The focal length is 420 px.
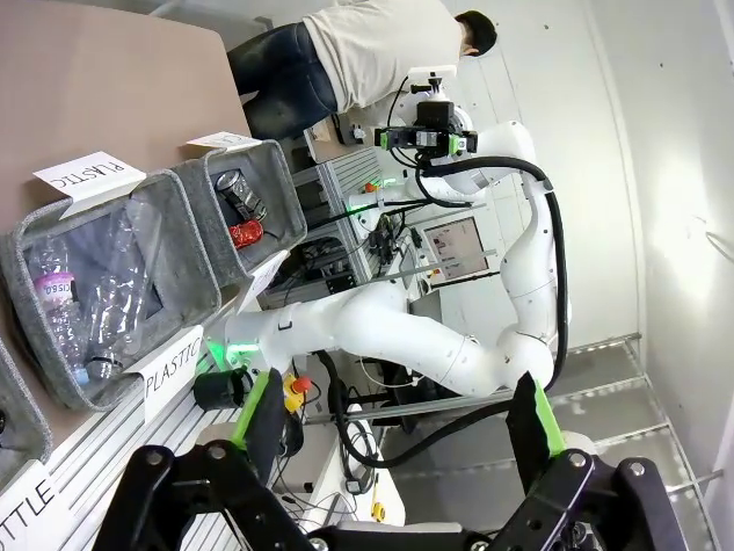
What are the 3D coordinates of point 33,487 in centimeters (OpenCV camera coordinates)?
(-29.4, 18.5, 24.8)

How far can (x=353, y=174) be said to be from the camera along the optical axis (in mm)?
2086

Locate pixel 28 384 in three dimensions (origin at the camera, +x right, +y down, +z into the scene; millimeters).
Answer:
(-383, 121, 353)

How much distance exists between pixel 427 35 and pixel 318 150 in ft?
2.40

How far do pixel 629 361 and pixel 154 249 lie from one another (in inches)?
159.23

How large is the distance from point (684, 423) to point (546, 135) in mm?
2542

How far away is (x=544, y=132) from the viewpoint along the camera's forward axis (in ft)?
10.11

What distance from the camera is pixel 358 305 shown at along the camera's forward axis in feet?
2.58

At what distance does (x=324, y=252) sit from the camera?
2282 millimetres

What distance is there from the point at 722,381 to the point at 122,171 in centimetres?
294.3

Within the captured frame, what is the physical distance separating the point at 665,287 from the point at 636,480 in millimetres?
3365

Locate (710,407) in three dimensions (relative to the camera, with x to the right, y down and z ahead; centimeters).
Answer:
(225.4, 85.6, 199.4)

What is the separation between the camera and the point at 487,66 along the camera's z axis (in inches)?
118.34

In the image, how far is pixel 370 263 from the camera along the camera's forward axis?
6.902ft

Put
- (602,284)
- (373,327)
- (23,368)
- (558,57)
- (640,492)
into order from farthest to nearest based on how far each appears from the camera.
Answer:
(602,284)
(558,57)
(373,327)
(23,368)
(640,492)

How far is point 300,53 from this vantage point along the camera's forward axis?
4.269 ft

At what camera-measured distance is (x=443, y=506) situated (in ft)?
9.10

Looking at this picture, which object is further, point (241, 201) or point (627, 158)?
point (627, 158)

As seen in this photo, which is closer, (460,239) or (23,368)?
(23,368)

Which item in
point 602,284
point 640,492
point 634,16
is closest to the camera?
point 640,492

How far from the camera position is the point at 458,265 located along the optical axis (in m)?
2.83

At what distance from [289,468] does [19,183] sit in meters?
0.91

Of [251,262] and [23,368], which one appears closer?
[23,368]
